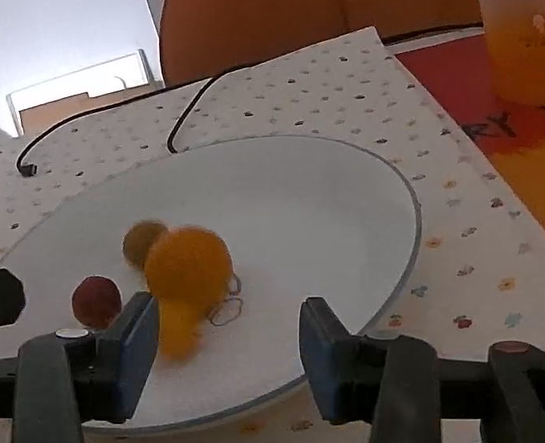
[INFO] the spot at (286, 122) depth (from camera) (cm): 44.6
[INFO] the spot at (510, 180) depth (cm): 31.5
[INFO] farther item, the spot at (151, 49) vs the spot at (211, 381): spot at (151, 49)
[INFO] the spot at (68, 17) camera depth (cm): 165.1
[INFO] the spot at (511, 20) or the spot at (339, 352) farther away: spot at (511, 20)
